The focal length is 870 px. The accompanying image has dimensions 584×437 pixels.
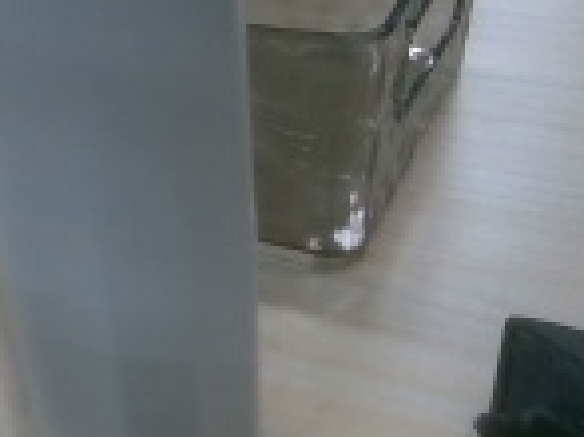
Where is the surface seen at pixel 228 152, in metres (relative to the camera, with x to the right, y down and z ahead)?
(-0.010, -0.010, 0.132)

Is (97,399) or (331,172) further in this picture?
(331,172)

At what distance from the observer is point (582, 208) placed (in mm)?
314

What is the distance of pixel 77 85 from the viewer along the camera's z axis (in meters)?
0.114

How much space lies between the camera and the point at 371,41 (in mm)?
238

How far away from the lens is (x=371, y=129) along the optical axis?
25.8 centimetres

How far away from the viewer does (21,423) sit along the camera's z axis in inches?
6.53

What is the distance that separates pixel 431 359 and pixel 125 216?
147mm

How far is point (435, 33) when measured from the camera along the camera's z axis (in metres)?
0.315

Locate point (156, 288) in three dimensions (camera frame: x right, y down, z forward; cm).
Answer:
(-2.2, 1.1, 13.7)

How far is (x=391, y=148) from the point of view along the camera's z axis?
0.289m

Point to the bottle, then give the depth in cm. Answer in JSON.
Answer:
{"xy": [97, 200], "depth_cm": 12.5}

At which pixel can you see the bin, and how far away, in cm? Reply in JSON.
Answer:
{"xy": [351, 45], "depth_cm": 23.8}

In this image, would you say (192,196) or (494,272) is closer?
(192,196)

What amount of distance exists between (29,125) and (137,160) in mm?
16

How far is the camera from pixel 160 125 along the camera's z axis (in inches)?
4.78

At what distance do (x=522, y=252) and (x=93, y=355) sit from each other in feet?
0.605

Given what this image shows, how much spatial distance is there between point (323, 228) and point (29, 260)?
15.7cm
